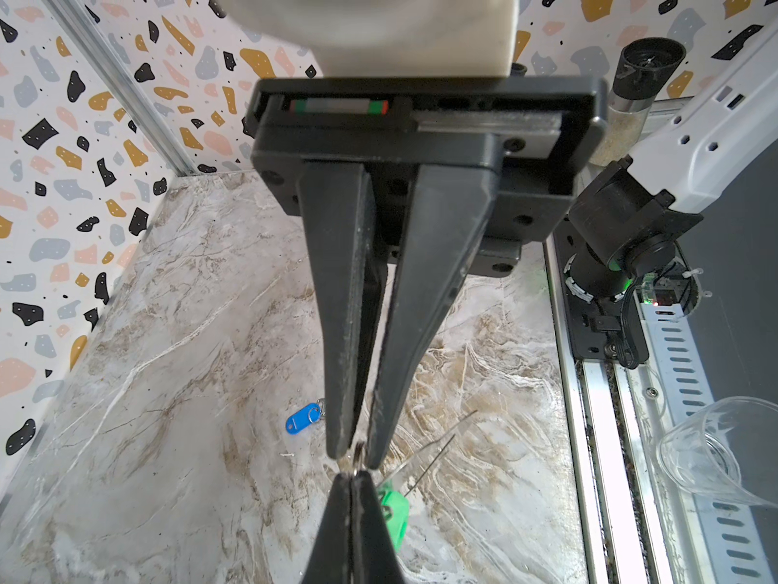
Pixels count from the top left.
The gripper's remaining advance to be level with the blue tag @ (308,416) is 249 mm.
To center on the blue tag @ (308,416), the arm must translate left.
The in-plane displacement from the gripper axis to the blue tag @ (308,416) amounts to 47 mm to the left and 211 mm down.
